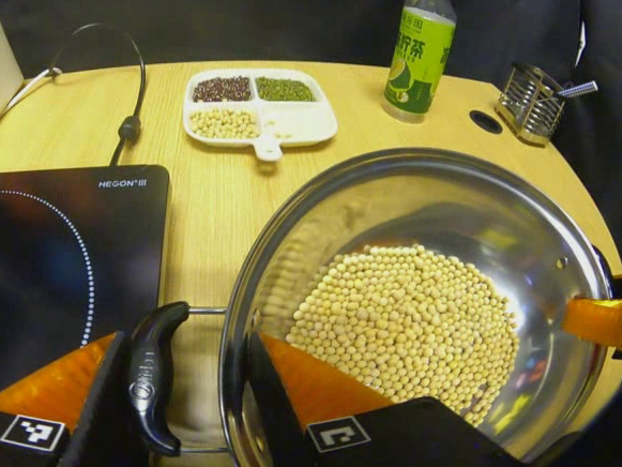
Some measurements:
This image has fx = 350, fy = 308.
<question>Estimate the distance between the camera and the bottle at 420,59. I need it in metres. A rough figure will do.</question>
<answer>I'd say 0.31 meters.</answer>
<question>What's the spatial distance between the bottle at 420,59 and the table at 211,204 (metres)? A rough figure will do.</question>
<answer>Around 0.27 meters.</answer>
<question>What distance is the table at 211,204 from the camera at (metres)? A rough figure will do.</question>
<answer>It's roughly 0.26 meters from the lens.</answer>
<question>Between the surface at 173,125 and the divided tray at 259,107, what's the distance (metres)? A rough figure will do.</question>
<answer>I get 0.09 meters.</answer>
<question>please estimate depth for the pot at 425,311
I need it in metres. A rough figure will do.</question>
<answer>Estimated at 0.22 meters.</answer>
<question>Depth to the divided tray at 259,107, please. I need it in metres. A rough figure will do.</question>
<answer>0.33 meters, roughly.</answer>
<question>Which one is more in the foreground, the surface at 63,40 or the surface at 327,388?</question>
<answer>The surface at 327,388, I think.</answer>
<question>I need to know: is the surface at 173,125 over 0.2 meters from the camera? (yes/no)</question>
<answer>yes</answer>
